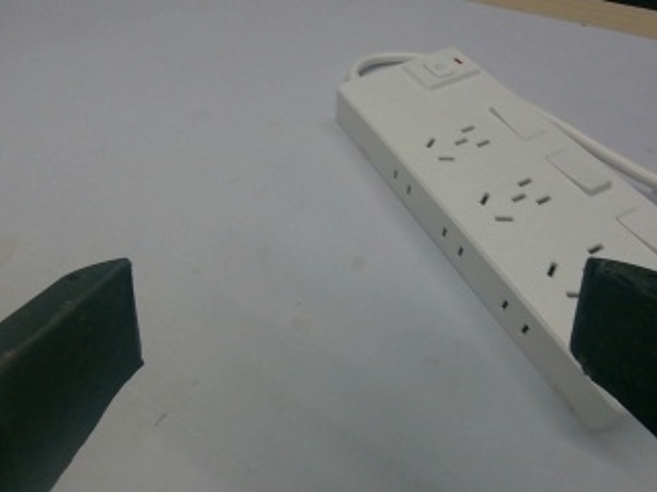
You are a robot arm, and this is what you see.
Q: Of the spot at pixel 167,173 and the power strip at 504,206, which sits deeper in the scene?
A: spot at pixel 167,173
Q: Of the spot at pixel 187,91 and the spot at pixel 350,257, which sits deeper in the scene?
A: spot at pixel 187,91
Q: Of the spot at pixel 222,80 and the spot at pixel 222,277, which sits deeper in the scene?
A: spot at pixel 222,80
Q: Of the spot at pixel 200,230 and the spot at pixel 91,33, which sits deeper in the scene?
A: spot at pixel 91,33
